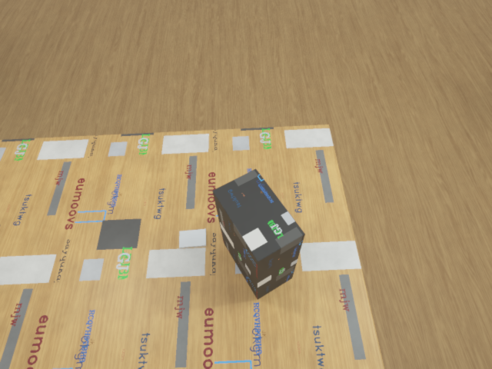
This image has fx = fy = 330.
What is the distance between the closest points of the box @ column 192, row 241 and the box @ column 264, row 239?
about 37 millimeters
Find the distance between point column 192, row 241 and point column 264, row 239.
about 271 millimeters
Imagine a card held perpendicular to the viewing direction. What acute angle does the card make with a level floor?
about 33°
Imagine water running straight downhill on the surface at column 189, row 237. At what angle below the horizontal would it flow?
about 0°
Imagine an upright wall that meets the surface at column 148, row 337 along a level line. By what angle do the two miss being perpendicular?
about 0°
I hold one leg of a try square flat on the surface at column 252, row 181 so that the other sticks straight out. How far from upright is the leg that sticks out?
about 0°
